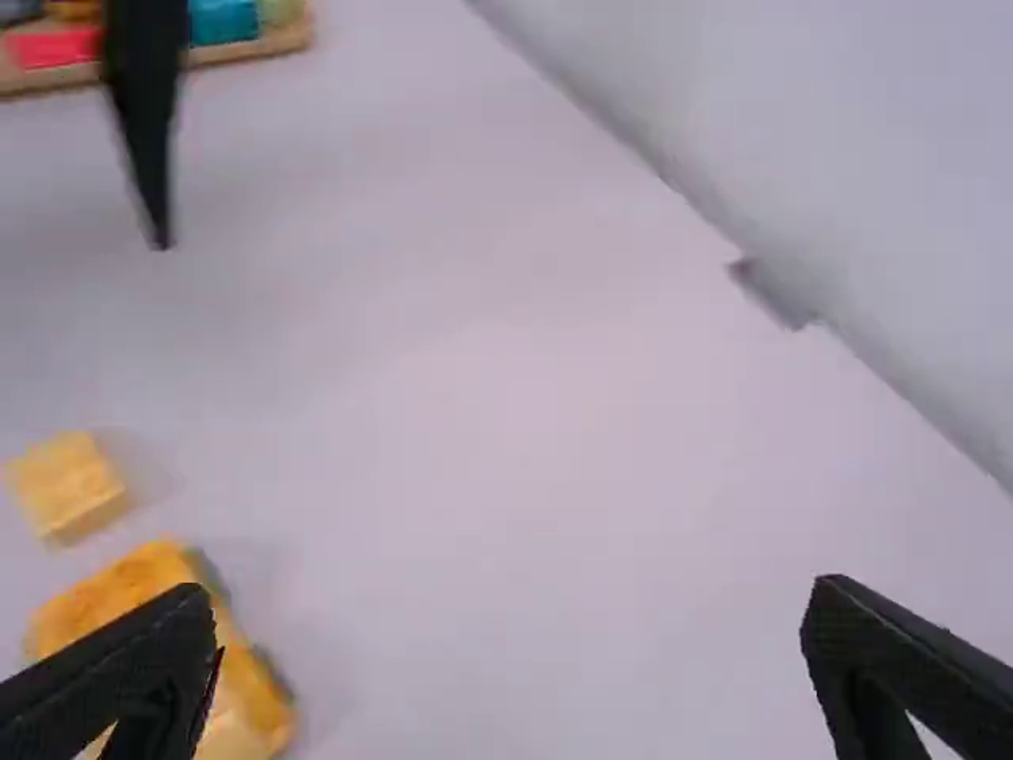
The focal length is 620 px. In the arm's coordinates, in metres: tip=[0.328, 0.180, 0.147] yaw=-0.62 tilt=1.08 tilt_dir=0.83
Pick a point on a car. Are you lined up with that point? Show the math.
Car: pixel (254, 699)
Where the gripper would land if lowered vertically: (411, 740)
Offset right in the image ≈ -0.058 m
Offset up in the image ≈ 0.009 m
Image right, in the arm's axes = (cos(yaw), sin(yaw)) = (cos(-0.62), sin(-0.62)) = (0.814, -0.581)
Image up, in the arm's axes = (-sin(yaw), cos(yaw)) = (0.581, 0.814)
Move = offset right × image right + offset up × image up = -0.058 × (0.814, -0.581) + 0.009 × (0.581, 0.814) = (-0.042, 0.041) m
New position = tip + move = (0.328, 0.180) + (-0.042, 0.041) = (0.286, 0.221) m
Length of the move = √((-0.042)² + 0.041²) = 0.059 m
Lined up (within 0.02 m)? 0.059 ≥ 0.02, so no
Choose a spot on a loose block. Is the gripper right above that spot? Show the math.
Loose block: pixel (68, 485)
Where the gripper would land if lowered vertically: (411, 740)
Offset right in the image ≈ -0.150 m
Offset up in the image ≈ 0.087 m
Image right, in the arm's axes = (cos(yaw), sin(yaw)) = (cos(-0.62), sin(-0.62)) = (0.814, -0.581)
Image up, in the arm's axes = (-sin(yaw), cos(yaw)) = (0.581, 0.814)
Move = offset right × image right + offset up × image up = -0.150 × (0.814, -0.581) + 0.087 × (0.581, 0.814) = (-0.072, 0.158) m
New position = tip + move = (0.328, 0.180) + (-0.072, 0.158) = (0.256, 0.338) m
Length of the move = √((-0.072)² + 0.158²) = 0.174 m
Lined up (within 0.02 m)? 0.174 ≥ 0.02, so no
